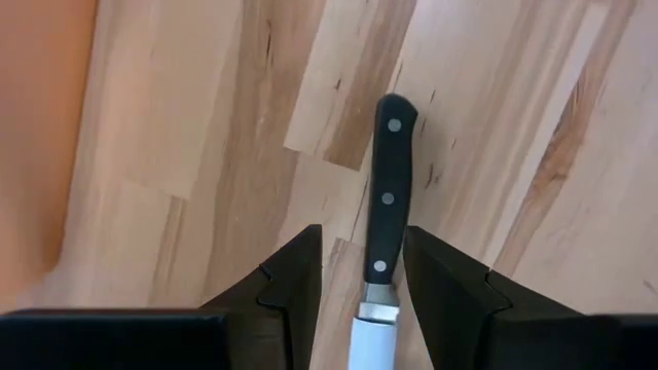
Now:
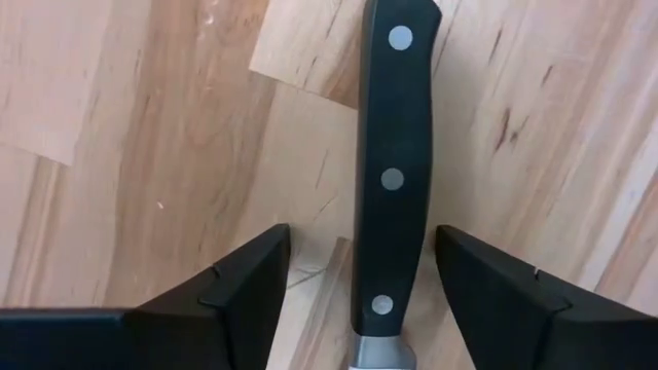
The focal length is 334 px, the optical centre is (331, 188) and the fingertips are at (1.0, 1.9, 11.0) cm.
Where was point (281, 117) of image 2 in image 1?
[301, 172]
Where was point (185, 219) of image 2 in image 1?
[250, 229]
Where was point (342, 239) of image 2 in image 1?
[338, 239]
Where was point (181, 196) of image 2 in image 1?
[247, 217]
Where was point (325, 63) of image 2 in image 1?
[325, 142]
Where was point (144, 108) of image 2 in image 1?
[228, 169]
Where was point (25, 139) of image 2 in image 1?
[166, 187]
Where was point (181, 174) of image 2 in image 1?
[247, 205]
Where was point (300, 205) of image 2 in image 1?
[313, 220]
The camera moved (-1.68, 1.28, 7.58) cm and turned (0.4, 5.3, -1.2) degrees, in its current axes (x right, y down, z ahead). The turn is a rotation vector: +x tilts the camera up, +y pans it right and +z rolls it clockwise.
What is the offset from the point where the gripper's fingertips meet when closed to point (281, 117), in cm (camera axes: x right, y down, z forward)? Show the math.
Same point in image 1: (301, 172)
Lens distortion: small
Corrected for the turn = (301, 172) rotated by (-0.4, -5.3, 1.2) degrees = (270, 173)
Shift in y = 173 − 117 = 56 px
Pixels from centre = 173 − 188 = -15 px
Depth = (focal length × move down − pixels from centre × move ahead) ÷ shift = (334 × 1.28 − (-15) × 7.58) ÷ 56 = (427.52 − (-113.7)) ÷ 56 = 541.22 ÷ 56 = 9.7 cm
Right of the camera = (x − centre x) × depth ÷ focal length = (281 − 331) × 9.7 ÷ 334 = -1.5 cm
Down from the camera = (y − centre y) × depth ÷ focal length = (117 − 188) × 9.7 ÷ 334 = -2.1 cm
From the fingertips = (right, down, depth) − fingertips = (-1.5, -2.1, 9.7) − (1.0, 1.9, 11.0) = (-2.5, -4.0, -1.3) cm
Between the fingers? no
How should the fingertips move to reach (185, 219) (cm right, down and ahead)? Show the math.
Same point in image 1: (250, 229)
Lens distortion: small
Corrected for the turn = (250, 229) rotated by (-0.4, -5.3, 1.2) degrees = (215, 230)
Shift in x = 215 − 185 = 30 px
Pixels from centre = 215 − 331 = -116 px
Depth = (focal length × move right − pixels from centre × move ahead) ÷ shift = (334 × (-1.68) − (-116) × 7.58) ÷ 30 = (-561.12 − (-879.28)) ÷ 30 = 318.16 ÷ 30 = 10.6 cm
Right of the camera = (x − centre x) × depth ÷ focal length = (185 − 331) × 10.6 ÷ 334 = -4.6 cm
Down from the camera = (y − centre y) × depth ÷ focal length = (219 − 188) × 10.6 ÷ 334 = 1.0 cm
From the fingertips = (right, down, depth) − fingertips = (-4.6, 1.0, 10.6) − (1.0, 1.9, 11.0) = (-5.6, -0.9, -0.4) cm
Between the fingers? no
